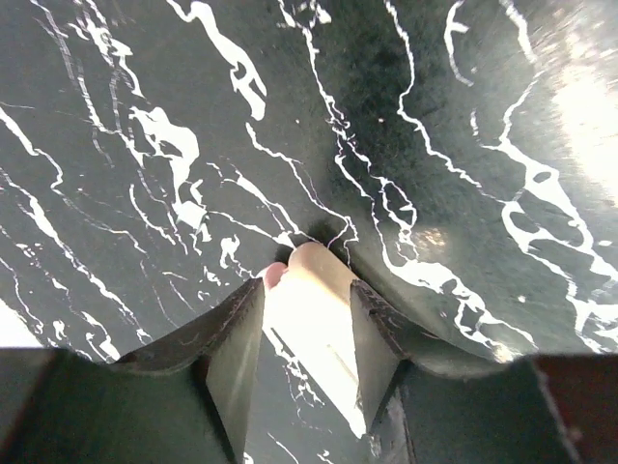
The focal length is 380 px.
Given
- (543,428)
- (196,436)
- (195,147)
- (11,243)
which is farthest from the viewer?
(11,243)

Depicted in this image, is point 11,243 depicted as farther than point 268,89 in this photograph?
Yes

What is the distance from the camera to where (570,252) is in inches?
6.04

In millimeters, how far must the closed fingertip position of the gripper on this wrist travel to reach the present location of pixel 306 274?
17

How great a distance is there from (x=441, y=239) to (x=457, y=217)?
0.01 meters

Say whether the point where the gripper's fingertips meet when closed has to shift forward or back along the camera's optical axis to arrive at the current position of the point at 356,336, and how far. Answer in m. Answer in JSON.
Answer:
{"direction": "back", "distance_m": 0.030}

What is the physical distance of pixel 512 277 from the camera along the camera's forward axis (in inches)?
6.53

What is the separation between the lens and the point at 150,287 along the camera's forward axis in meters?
0.24

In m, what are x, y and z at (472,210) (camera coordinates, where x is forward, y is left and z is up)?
(0.158, -0.068, 0.011)

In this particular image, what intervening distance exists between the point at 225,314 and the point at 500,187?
11.8cm

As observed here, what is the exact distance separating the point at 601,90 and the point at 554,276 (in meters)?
0.07

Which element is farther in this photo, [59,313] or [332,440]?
[59,313]

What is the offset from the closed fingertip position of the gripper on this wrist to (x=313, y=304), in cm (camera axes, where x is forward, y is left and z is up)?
(2.0, -0.3, -1.1)

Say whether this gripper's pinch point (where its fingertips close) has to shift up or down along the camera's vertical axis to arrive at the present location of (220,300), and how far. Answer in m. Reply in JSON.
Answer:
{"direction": "down", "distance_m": 0.020}

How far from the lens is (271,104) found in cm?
16.4

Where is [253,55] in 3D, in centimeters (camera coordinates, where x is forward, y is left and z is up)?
(15.7, 2.4, 7.5)

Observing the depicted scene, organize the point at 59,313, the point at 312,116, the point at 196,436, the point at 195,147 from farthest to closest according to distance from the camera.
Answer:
1. the point at 59,313
2. the point at 195,147
3. the point at 312,116
4. the point at 196,436

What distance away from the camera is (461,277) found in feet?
0.57

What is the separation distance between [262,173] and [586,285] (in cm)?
15.0

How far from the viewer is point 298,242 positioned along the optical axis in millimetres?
191

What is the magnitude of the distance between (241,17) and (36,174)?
166 mm

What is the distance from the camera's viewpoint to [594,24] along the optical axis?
12.0 centimetres

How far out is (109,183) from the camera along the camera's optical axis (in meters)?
0.21

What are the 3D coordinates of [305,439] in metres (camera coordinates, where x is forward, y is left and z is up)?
(0.264, 0.003, -0.143)

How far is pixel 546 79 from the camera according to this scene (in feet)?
0.43

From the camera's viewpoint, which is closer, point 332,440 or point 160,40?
point 160,40

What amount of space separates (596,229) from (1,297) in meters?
0.40
